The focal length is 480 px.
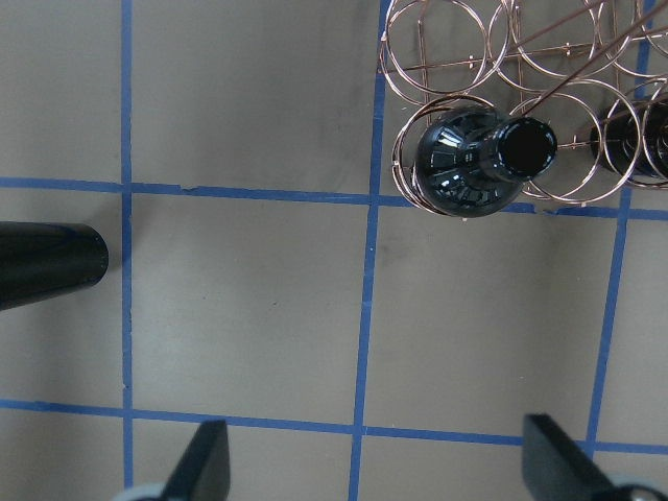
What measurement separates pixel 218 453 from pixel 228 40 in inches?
16.20

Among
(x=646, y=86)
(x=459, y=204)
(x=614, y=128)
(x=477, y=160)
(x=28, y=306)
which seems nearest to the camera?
(x=477, y=160)

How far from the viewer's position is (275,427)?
1.659ft

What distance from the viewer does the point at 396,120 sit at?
45.5cm

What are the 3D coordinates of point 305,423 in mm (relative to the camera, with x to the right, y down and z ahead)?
(-36, 183, 503)

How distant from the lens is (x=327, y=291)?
18.95 inches

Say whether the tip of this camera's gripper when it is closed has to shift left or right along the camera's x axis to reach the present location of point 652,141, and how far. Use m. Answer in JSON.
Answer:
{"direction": "right", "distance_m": 0.209}

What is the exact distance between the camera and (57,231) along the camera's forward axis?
0.42 metres

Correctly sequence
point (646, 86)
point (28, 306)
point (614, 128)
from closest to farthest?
point (614, 128) → point (646, 86) → point (28, 306)

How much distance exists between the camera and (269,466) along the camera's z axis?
1.678 feet

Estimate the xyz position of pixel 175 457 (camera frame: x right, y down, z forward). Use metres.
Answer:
(-0.176, 0.225, 0.515)

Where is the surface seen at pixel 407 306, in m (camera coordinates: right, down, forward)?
(0.067, 0.059, 0.479)

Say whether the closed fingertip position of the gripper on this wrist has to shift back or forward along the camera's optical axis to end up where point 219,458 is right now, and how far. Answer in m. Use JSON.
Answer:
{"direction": "back", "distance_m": 0.025}

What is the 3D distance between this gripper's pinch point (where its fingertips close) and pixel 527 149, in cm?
13.4

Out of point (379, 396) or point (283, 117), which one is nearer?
point (283, 117)

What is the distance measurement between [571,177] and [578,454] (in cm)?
38.7

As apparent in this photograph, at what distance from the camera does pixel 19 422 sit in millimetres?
518

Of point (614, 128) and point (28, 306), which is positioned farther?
point (28, 306)

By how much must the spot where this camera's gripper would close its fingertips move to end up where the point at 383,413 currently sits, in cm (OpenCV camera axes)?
(3.4, 11.1, 33.7)

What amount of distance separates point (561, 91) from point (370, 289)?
0.26 meters

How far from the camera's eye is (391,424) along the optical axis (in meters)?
0.50

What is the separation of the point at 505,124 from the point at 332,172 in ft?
0.87

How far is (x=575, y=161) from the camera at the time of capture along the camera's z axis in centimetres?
45.1

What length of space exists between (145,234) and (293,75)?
21.3cm

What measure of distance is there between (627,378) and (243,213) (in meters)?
0.41

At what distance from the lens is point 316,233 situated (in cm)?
47.4

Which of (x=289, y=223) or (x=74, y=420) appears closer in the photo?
(x=289, y=223)
